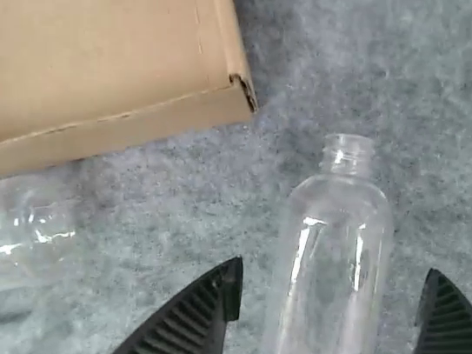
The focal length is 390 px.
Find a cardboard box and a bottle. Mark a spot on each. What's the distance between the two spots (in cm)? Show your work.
Cardboard box: pixel (103, 76), depth ≈ 19.0 cm
Bottle: pixel (335, 243), depth ≈ 17.3 cm
Gap in the image plane ≈ 13.4 cm
Depth gap = 19.0 − 17.3 = 1.7 cm
Total distance = √(gap in the image plane² + depth gap²) = √(13.4² + 1.7²) = 13.5 cm
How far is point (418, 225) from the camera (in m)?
0.17
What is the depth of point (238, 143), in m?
0.17
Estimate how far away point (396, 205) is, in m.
0.17
